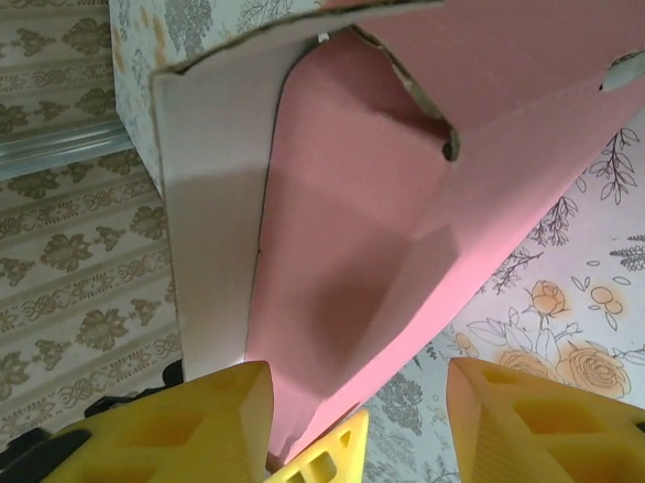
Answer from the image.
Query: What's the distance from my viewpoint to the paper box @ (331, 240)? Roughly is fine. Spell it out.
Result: three inches
